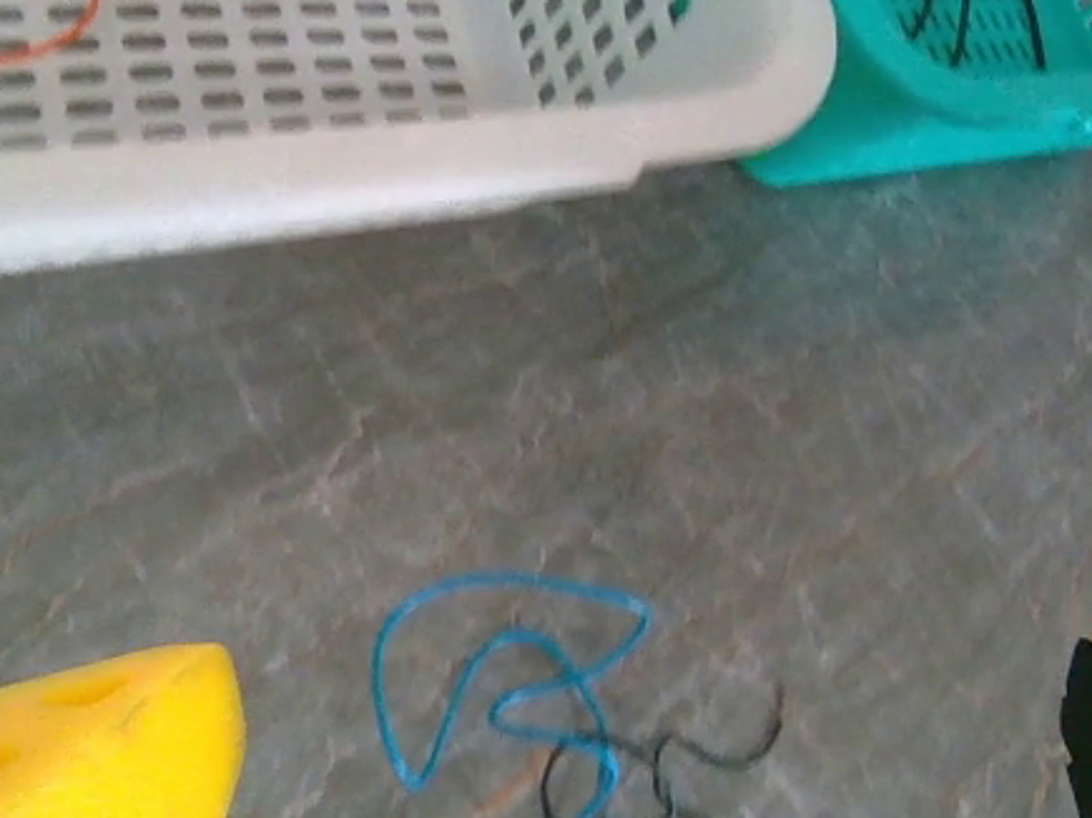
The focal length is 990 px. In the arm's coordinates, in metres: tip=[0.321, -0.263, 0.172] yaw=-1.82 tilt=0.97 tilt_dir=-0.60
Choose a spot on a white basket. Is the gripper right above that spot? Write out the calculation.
White basket: at (380, 26)
Where the gripper would land: (349, 740)
Offset right in the picture ≈ -0.016 m, ignoring height (the point only appears right of the landing spot because of the viewpoint)
Offset up in the picture ≈ 0.192 m
Picture right, in the arm's axes = (cos(yaw), sin(yaw)) = (cos(-1.82), sin(-1.82)) = (-0.247, -0.969)
Picture up, in the arm's axes = (-sin(yaw), cos(yaw)) = (0.969, -0.247)
Move = offset right × picture right + offset up × picture up = -0.016 × (-0.247, -0.969) + 0.192 × (0.969, -0.247) = (0.190, -0.032) m
Target = tip + move = (0.321, -0.263) + (0.190, -0.032) = (0.511, -0.295) m
Length of the move = √(0.190² + (-0.032)²) = 0.193 m
Lined up (within 0.02 m)? 0.193 ≥ 0.02, so no
